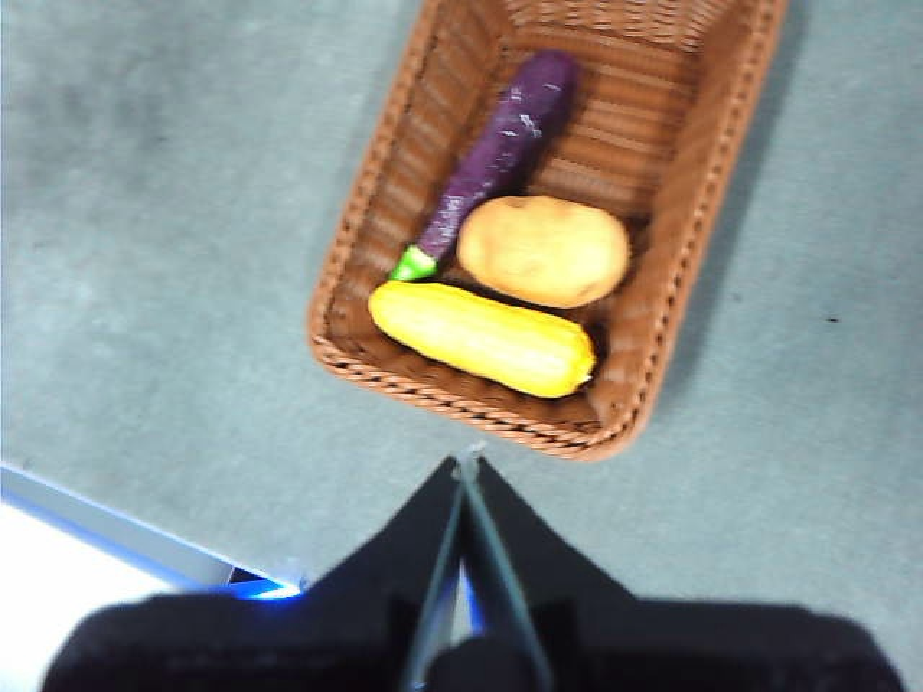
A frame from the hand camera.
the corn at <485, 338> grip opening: 4 cm.
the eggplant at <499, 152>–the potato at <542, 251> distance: 7 cm.
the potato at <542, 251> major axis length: 9 cm.
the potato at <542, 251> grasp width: 6 cm.
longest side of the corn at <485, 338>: 13 cm.
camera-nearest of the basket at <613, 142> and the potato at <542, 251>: The potato.
